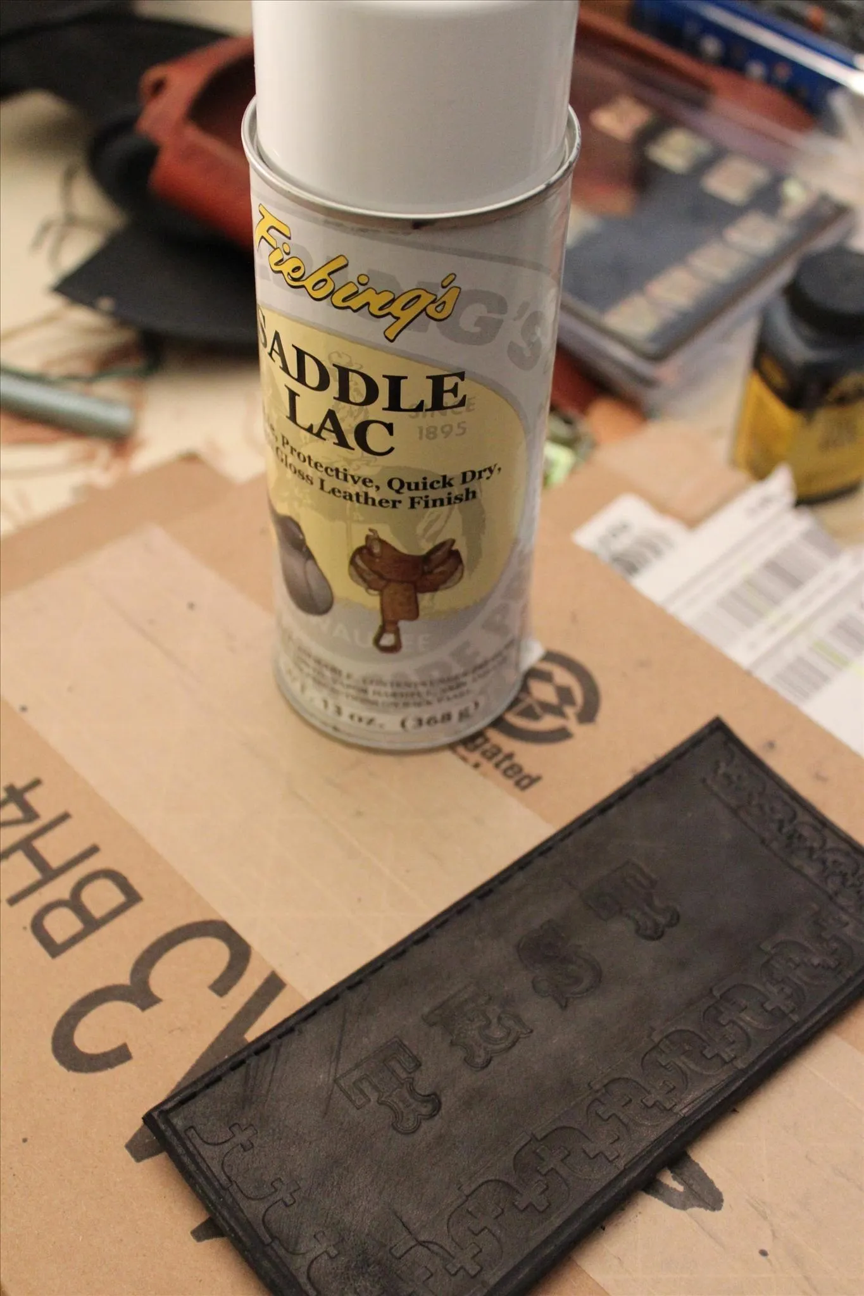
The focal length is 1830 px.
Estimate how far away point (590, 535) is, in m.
0.559
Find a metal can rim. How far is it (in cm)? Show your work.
Position in the image: (413, 218)
Edges: (250, 166), (556, 186)
Apparent span = sqrt((556 - 250)**2 + (186 - 166)**2) = 307 px
Actual span ~ 6.4 cm
Depth = focal length * actual span / apparent span = 1830 * 6.4 / 307 = 38.1 cm
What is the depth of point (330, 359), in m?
0.406
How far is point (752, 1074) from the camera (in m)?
0.419
